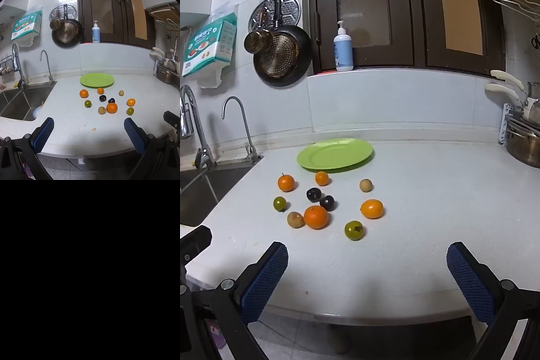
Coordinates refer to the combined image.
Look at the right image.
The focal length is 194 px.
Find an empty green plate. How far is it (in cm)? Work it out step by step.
Position in the image: (335, 153)
Edge pixels: (296, 157), (372, 150)
Size in the image = √((372 − 296)² + (157 − 150)²) = 76 px
Real size ≈ 21.8 cm
Depth = focal length × real size / size in the image = 194 × 21.8 / 76 = 55.6 cm
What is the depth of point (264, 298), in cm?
7.2
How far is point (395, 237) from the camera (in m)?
0.286
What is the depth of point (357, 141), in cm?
60.4
